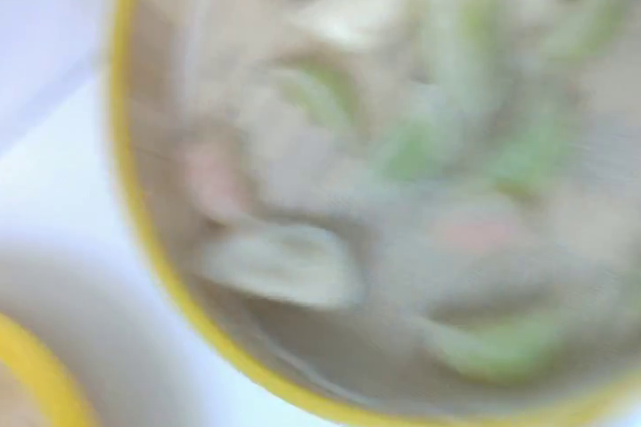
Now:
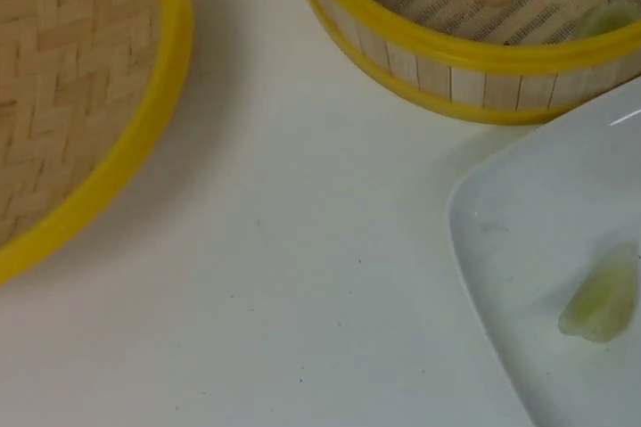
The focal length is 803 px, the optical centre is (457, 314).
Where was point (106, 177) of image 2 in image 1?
out of view
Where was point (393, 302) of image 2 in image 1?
out of view
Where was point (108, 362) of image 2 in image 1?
out of view
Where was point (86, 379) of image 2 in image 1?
out of view
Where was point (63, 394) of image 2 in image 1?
out of view
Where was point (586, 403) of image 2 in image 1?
out of view
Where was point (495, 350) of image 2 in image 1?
out of view
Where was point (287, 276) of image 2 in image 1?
out of view
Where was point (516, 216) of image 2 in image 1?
out of view
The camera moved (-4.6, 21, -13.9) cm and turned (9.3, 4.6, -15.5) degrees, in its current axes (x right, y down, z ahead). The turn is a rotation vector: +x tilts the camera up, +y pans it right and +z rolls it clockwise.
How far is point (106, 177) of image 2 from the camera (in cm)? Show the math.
Match in image 1: out of view, so can't triangulate
Estimated depth ≈ 35.5 cm
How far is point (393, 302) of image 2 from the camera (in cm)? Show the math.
Match in image 1: out of view, so can't triangulate
Estimated depth ≈ 43.0 cm
